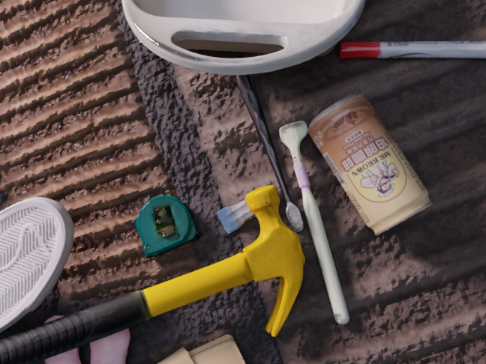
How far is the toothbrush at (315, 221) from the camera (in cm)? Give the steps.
Edge pixels: (294, 121), (339, 324)
Real size parallel to the image plane ≈ 19.0 cm
Apparent size = √((339 - 294)² + (324 - 121)²) = 208 px
Focal length ≈ 690 px
Depth = focal length × real size / apparent size = 690 × 19.0 / 208 = 63.0 cm
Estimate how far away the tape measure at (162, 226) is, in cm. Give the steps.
Edge pixels: (137, 233), (190, 212)
Real size parallel to the image plane ≈ 5.4 cm
Apparent size = √((190 - 137)² + (233 - 212)²) = 57 px
Depth = focal length × real size / apparent size = 690 × 5.4 / 57 = 65.4 cm
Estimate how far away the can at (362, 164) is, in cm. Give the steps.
Edge pixels: (331, 105), (404, 220)
Real size parallel to the image plane ≈ 12.0 cm
Apparent size = √((404 - 331)² + (220 - 105)²) = 136 px
Depth = focal length × real size / apparent size = 690 × 12.0 / 136 = 60.9 cm
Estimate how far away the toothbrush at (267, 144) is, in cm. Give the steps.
Edge pixels: (242, 75), (299, 231)
Real size parallel to the image plane ≈ 15.6 cm
Apparent size = √((299 - 242)² + (231 - 75)²) = 166 px
Depth = focal length × real size / apparent size = 690 × 15.6 / 166 = 64.8 cm
